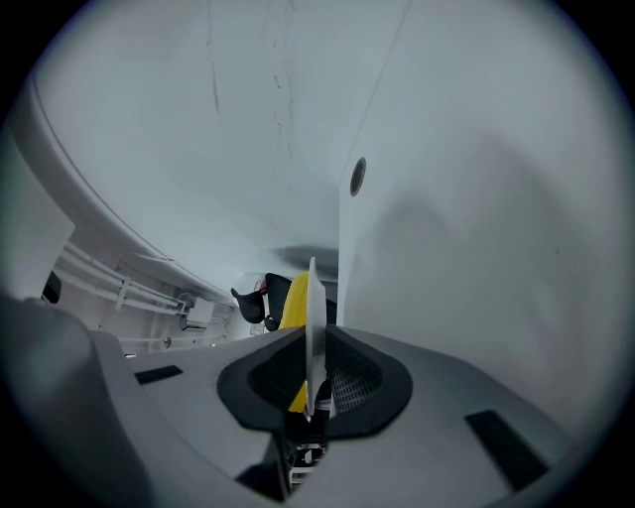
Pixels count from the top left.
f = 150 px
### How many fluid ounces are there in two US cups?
16 US fluid ounces.

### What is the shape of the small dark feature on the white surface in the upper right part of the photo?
Round or oval.

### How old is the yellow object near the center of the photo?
The photo cannot show its age.

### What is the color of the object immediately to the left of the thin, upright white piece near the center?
Yellow.

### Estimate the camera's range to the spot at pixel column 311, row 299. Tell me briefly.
I'd say 10.7 cm.

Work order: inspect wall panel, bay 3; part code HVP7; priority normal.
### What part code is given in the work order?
HVP7

